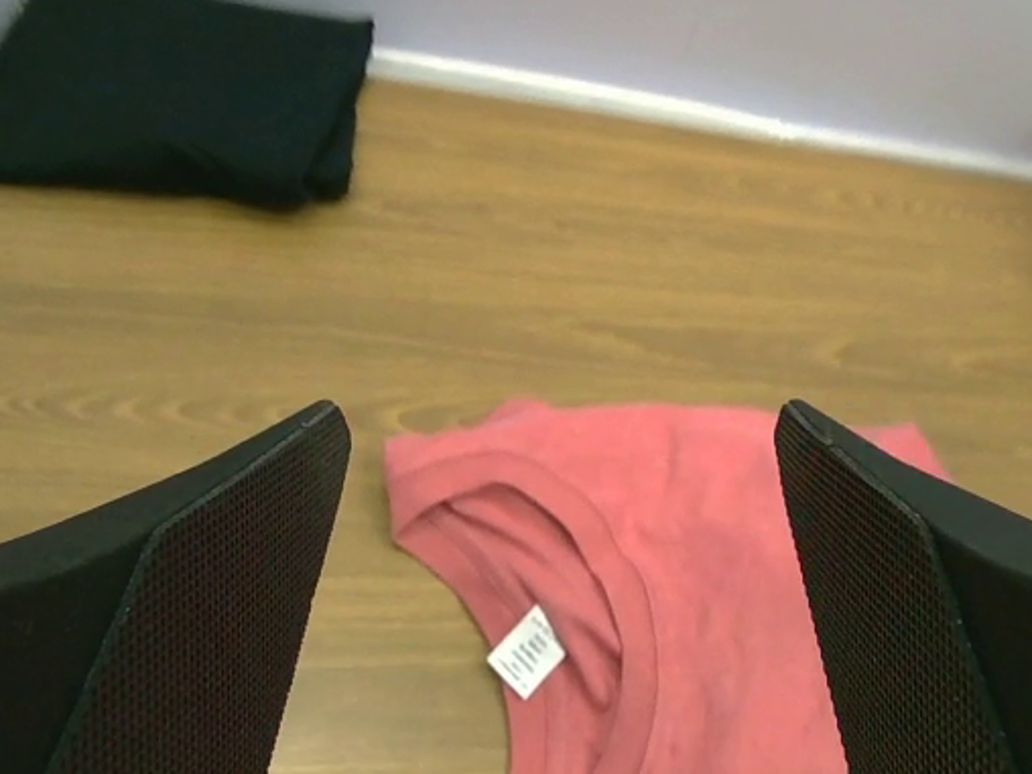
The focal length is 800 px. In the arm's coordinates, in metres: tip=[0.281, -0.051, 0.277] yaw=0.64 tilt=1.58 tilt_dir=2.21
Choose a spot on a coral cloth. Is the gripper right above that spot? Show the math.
Coral cloth: pixel (632, 523)
Spot straight below the gripper: (426, 747)
Gap right in the image ≈ 0.097 m
Gap up in the image ≈ 0.115 m
Image right, in the arm's axes = (cos(yaw), sin(yaw)) = (cos(0.64), sin(0.64)) = (0.802, 0.597)
Image up, in the arm's axes = (-sin(yaw), cos(yaw)) = (-0.597, 0.802)
Move = gap right × image right + gap up × image up = 0.097 × (0.802, 0.597) + 0.115 × (-0.597, 0.802) = (0.009, 0.150) m
Target = tip + move = (0.281, -0.051) + (0.009, 0.150) = (0.290, 0.099) m
Distance to move = √(0.009² + 0.150²) = 0.150 m
Lined up (within 0.02 m)? 0.150 ≥ 0.02, so no
